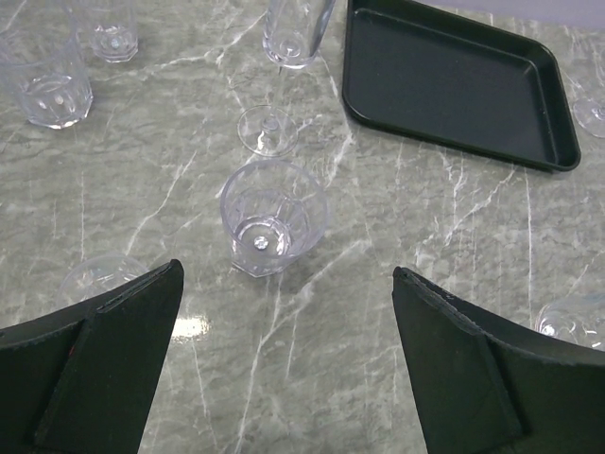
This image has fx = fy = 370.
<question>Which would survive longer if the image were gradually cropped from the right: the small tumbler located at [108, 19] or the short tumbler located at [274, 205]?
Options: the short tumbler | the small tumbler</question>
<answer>the small tumbler</answer>
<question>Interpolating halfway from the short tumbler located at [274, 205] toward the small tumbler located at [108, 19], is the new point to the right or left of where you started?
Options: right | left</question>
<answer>left</answer>
